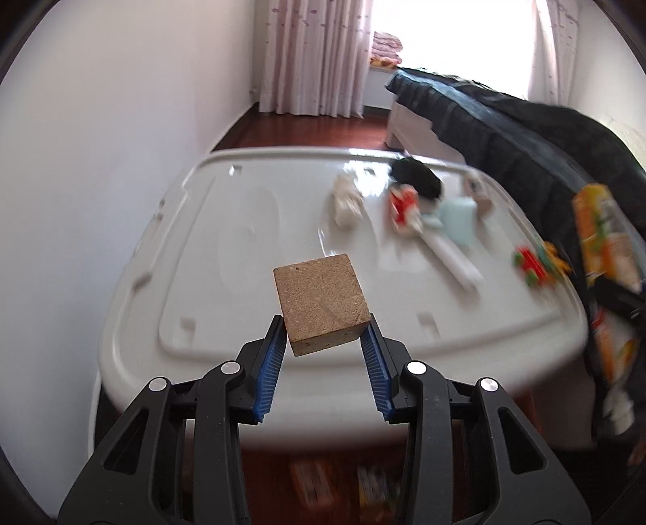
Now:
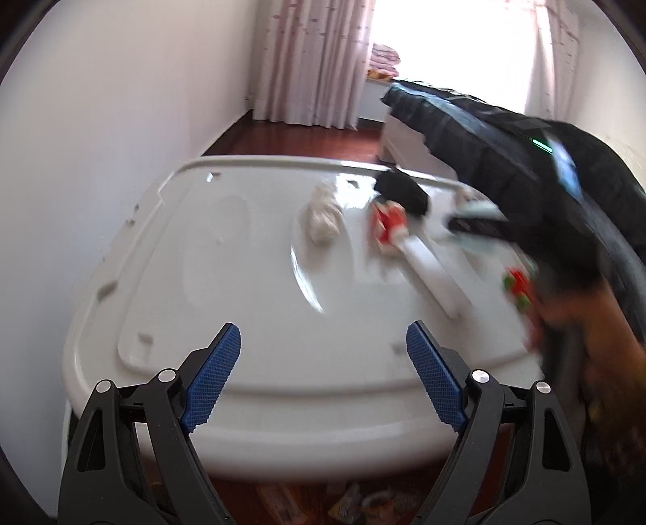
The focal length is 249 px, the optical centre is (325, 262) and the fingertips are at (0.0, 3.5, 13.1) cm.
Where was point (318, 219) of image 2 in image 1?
[343, 205]
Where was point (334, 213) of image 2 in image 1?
[356, 199]
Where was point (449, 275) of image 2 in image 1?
[463, 253]
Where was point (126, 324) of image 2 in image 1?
[166, 313]
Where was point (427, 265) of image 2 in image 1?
[442, 244]
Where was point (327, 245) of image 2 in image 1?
[351, 229]
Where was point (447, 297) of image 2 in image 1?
[463, 274]
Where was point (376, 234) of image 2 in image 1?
[392, 217]
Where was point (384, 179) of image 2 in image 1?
[399, 167]
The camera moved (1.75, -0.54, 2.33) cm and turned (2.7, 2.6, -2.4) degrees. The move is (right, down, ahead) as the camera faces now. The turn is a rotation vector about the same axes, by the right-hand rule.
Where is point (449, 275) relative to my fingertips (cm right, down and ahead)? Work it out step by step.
Same point in image 1: (463, 253)
Lens distortion: too large to triangulate
Estimated depth ≈ 25.5 cm
Right of the camera ≈ 14.0 cm
Down from the camera ≈ 1.5 cm
Offset = (right, down, depth) − fingertips = (14.0, 1.5, 25.5) − (0.0, 3.5, 13.1) = (14.0, -2.0, 12.4) cm
Between the fingers? no
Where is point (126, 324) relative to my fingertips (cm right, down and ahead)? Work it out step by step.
Same point in image 1: (166, 313)
Lens distortion: too large to triangulate
Estimated depth ≈ 16.6 cm
Right of the camera ≈ -18.0 cm
Down from the camera ≈ 5.6 cm
Offset = (right, down, depth) − fingertips = (-18.0, 5.6, 16.6) − (0.0, 3.5, 13.1) = (-18.0, 2.1, 3.5) cm
Between the fingers? no
